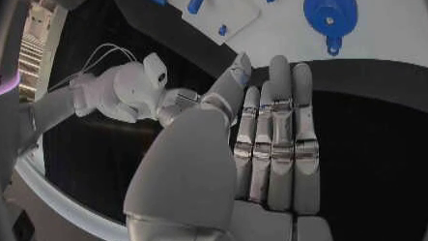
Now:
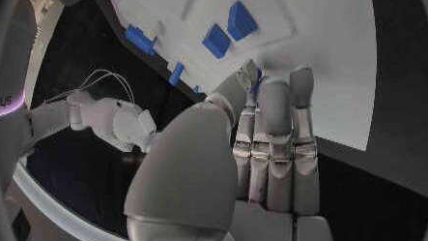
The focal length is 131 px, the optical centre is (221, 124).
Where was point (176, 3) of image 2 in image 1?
out of view
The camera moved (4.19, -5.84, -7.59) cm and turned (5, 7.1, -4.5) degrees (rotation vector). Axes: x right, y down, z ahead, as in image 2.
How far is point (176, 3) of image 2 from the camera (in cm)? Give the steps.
In image 1: out of view, so can't triangulate
Estimated depth ≈ 10.6 cm
